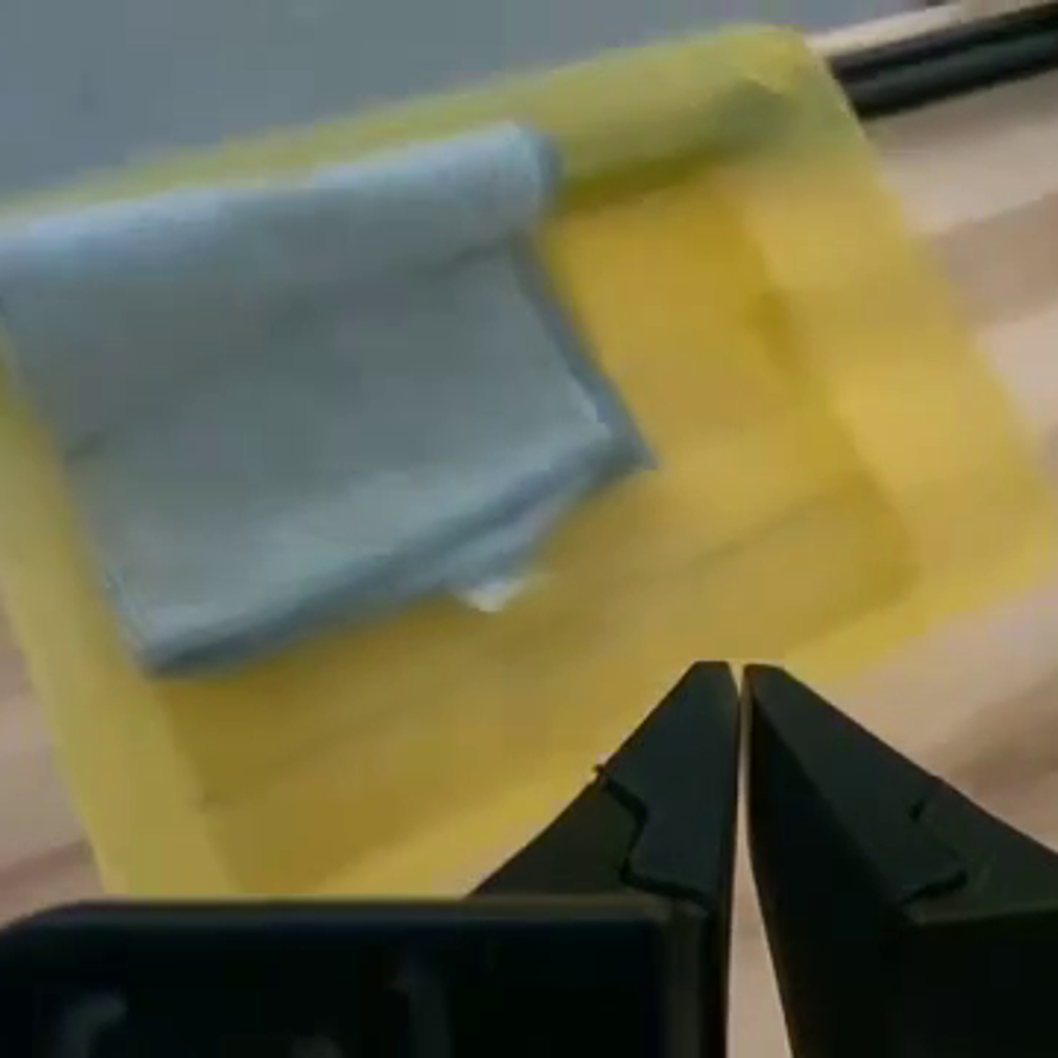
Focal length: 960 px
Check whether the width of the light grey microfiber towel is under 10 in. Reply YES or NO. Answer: YES
